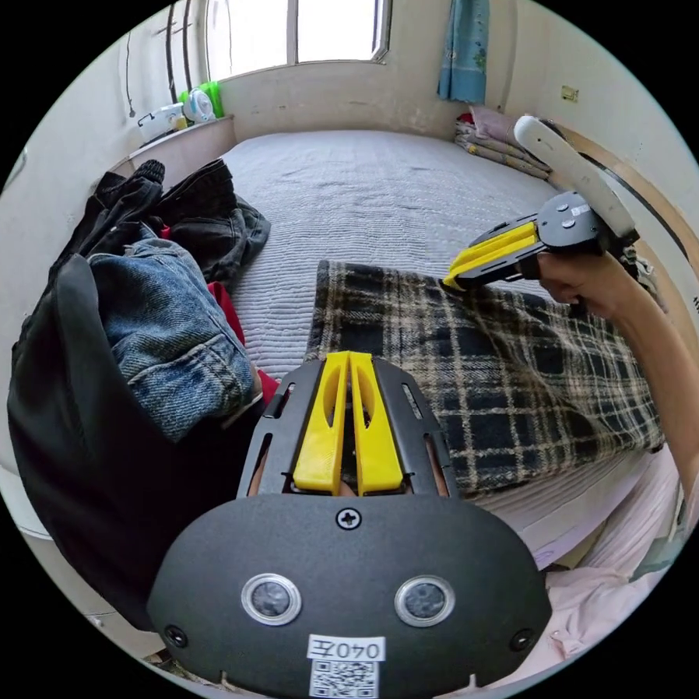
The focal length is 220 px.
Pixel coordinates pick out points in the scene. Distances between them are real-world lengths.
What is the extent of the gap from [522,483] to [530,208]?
101.5 cm

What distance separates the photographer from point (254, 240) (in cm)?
36.8

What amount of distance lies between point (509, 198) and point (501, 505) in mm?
1035

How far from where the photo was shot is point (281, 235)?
1.355ft

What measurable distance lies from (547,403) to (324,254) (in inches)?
16.36

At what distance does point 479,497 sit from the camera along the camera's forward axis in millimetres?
184

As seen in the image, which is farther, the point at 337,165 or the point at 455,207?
the point at 337,165

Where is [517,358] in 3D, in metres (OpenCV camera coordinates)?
(0.219, 0.012, 0.237)

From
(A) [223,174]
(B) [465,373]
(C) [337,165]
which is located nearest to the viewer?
(B) [465,373]

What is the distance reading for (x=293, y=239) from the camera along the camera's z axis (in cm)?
40.3

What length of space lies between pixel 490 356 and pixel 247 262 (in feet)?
1.402

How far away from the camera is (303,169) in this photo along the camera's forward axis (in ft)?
2.165

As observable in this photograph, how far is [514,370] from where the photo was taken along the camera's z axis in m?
0.228

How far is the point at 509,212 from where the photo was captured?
0.546m

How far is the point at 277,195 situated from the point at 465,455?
0.728 metres

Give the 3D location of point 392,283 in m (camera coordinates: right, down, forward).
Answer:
(0.056, -0.086, 0.274)

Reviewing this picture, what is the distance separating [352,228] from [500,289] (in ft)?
1.029

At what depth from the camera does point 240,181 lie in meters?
0.631

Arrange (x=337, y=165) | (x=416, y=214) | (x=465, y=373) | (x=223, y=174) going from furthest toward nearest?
(x=337, y=165) → (x=416, y=214) → (x=223, y=174) → (x=465, y=373)

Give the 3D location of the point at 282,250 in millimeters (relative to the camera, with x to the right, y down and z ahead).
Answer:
(-130, -190, 385)

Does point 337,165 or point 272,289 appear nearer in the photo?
point 272,289

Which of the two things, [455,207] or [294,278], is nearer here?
[294,278]

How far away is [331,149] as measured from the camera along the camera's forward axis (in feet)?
2.738
